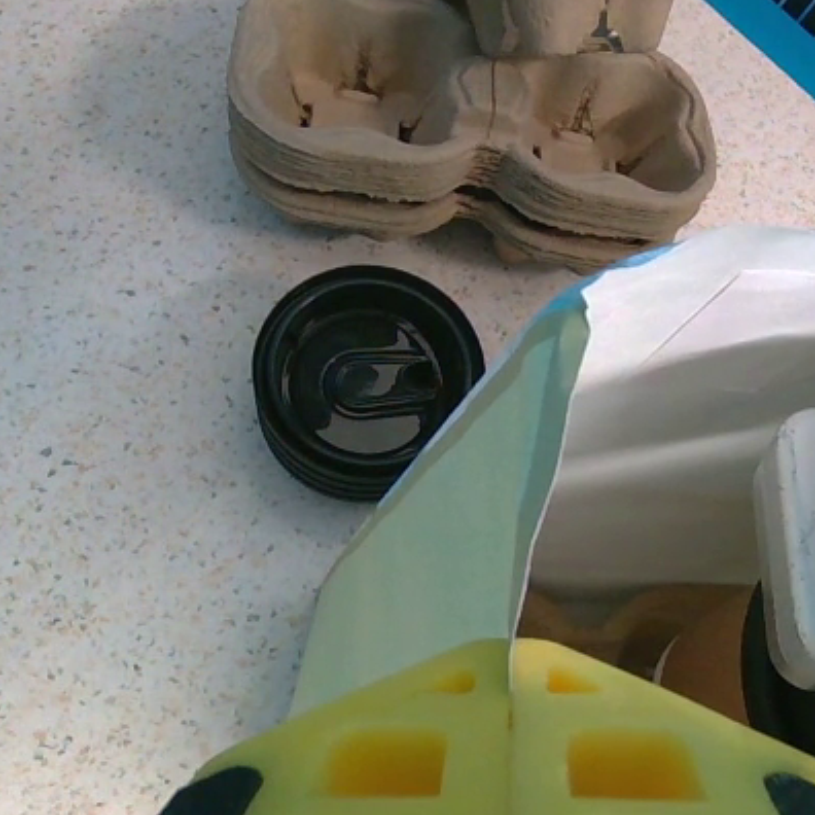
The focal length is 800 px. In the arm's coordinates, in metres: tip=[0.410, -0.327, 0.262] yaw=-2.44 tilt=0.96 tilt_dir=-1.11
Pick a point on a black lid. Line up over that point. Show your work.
Black lid: pixel (365, 355)
Spot straight below the gripper: (308, 745)
Gap right in the picture ≈ 0.003 m
Gap up in the picture ≈ 0.146 m
Picture right, in the arm's axes = (cos(yaw), sin(yaw)) = (cos(-2.44), sin(-2.44)) = (-0.764, -0.645)
Picture up, in the arm's axes = (-sin(yaw), cos(yaw)) = (0.645, -0.764)
Move = gap right × picture right + gap up × picture up = 0.003 × (-0.764, -0.645) + 0.146 × (0.645, -0.764) = (0.092, -0.113) m
Goal = tip + move = (0.410, -0.327) + (0.092, -0.113) = (0.502, -0.440) m
Distance to move = √(0.092² + (-0.113)²) = 0.146 m
Already lined up (within 0.02 m)? 0.146 ≥ 0.02, so no
